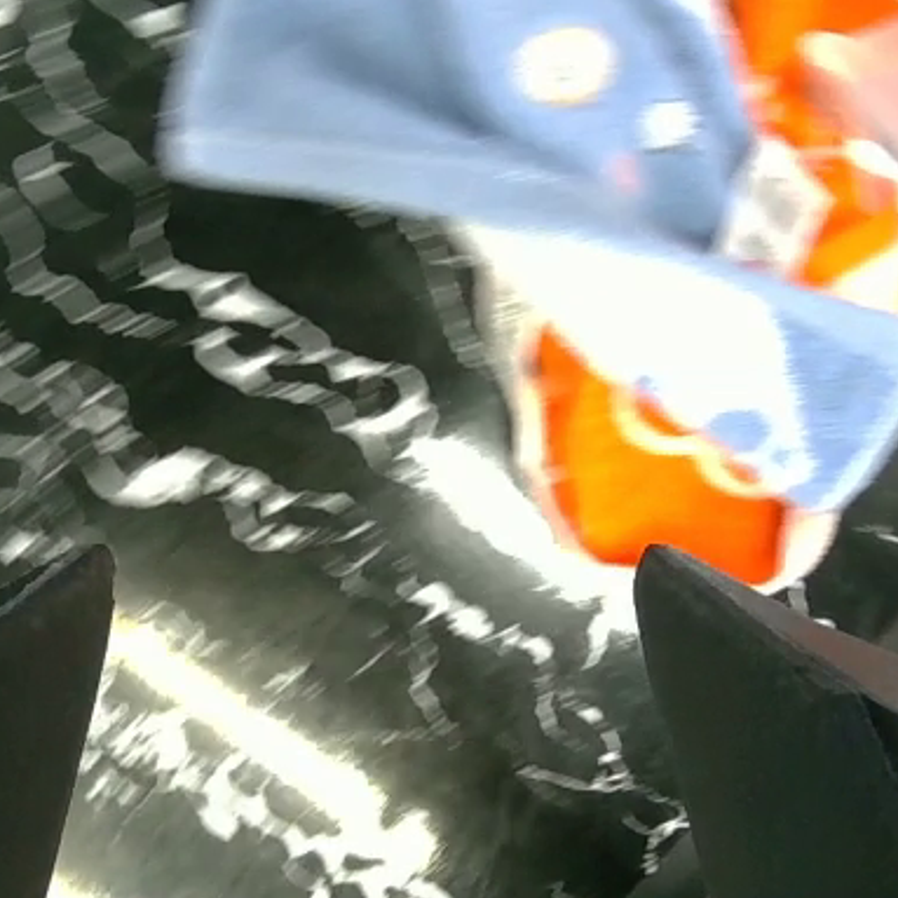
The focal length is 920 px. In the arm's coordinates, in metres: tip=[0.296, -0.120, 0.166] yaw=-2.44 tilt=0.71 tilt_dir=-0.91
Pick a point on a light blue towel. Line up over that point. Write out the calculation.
Light blue towel: at (416, 43)
Where the gripper would land: (360, 432)
Offset right in the picture ≈ 0.016 m
Offset up in the picture ≈ 0.113 m
Picture right, in the arm's axes = (cos(yaw), sin(yaw)) = (cos(-2.44), sin(-2.44)) = (-0.764, -0.645)
Picture up, in the arm's axes = (-sin(yaw), cos(yaw)) = (0.645, -0.764)
Move = offset right × picture right + offset up × picture up = 0.016 × (-0.764, -0.645) + 0.113 × (0.645, -0.764) = (0.061, -0.097) m
New position = tip + move = (0.296, -0.120) + (0.061, -0.097) = (0.357, -0.217) m
Distance to move = √(0.061² + (-0.097)²) = 0.115 m
Already lined up (within 0.02 m)? 0.115 ≥ 0.02, so no
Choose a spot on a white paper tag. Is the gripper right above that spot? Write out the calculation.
White paper tag: at (781, 205)
Where the gripper would land: (360, 432)
Offset right in the picture ≈ 0.123 m
Offset up in the picture ≈ 0.070 m
Picture right, in the arm's axes = (cos(yaw), sin(yaw)) = (cos(-2.44), sin(-2.44)) = (-0.764, -0.645)
Picture up, in the arm's axes = (-sin(yaw), cos(yaw)) = (0.645, -0.764)
Move = offset right × picture right + offset up × picture up = 0.123 × (-0.764, -0.645) + 0.070 × (0.645, -0.764) = (-0.049, -0.133) m
New position = tip + move = (0.296, -0.120) + (-0.049, -0.133) = (0.247, -0.253) m
Distance to move = √((-0.049)² + (-0.133)²) = 0.142 m
Lined up (within 0.02 m)? 0.142 ≥ 0.02, so no
